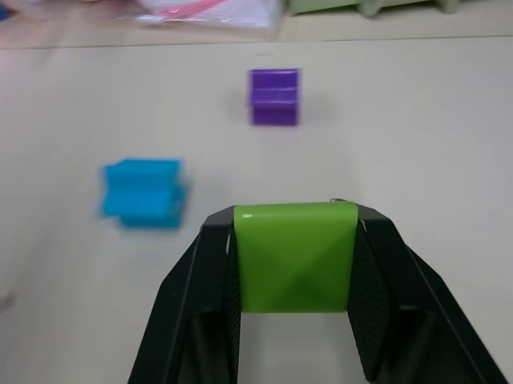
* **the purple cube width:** 0.03m
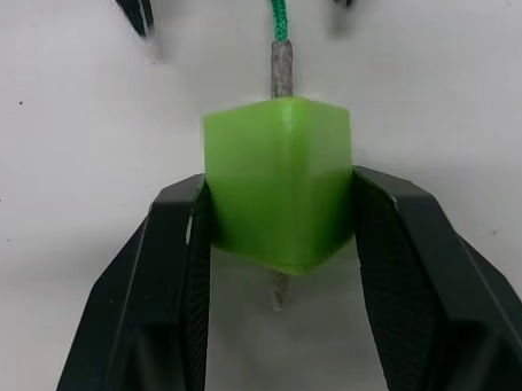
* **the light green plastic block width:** 0.03m
